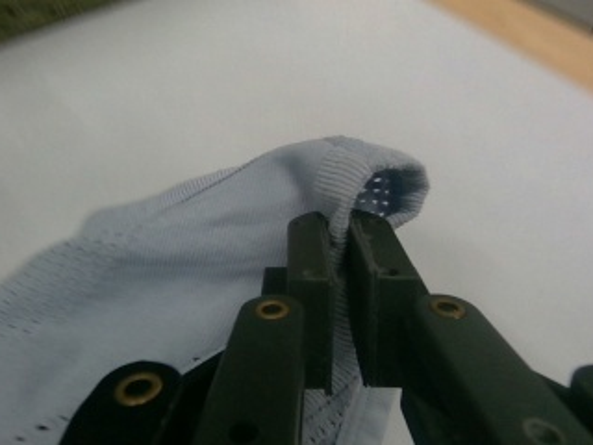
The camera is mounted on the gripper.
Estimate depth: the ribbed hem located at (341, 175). I'd say 9.7 cm.
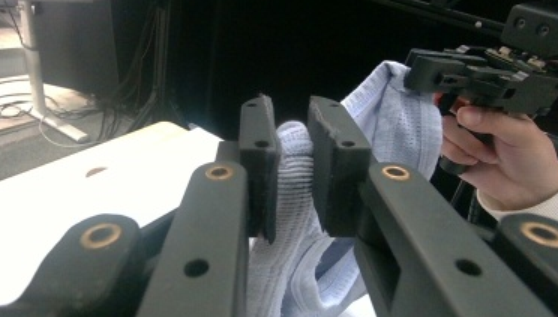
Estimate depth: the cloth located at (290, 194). I'd say 10.9 cm.
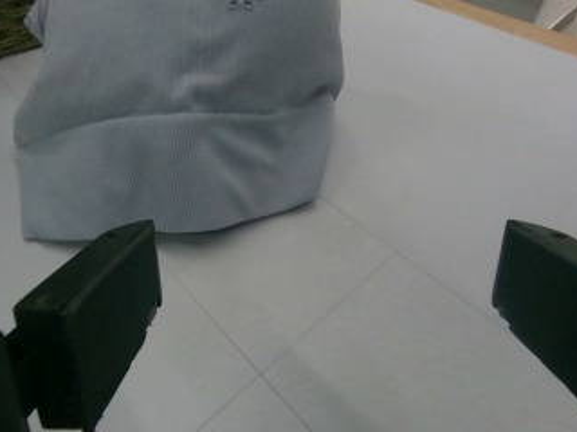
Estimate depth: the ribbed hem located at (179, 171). I'd say 18.2 cm.
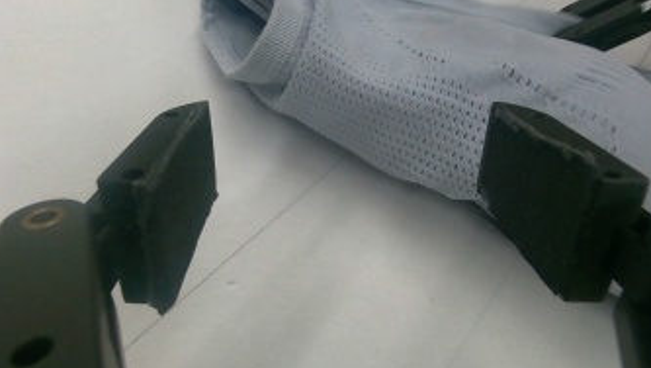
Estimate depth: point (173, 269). I'd say 8.6 cm.
